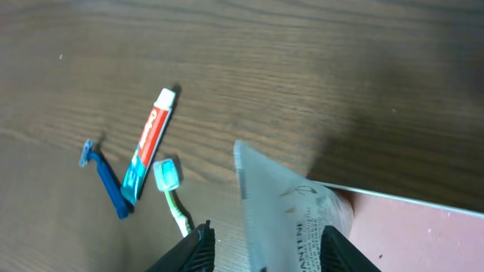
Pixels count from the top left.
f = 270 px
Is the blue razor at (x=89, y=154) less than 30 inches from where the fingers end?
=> yes
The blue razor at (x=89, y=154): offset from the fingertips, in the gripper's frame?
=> 9.4 inches to the left, 3.5 inches down, 10.0 inches forward
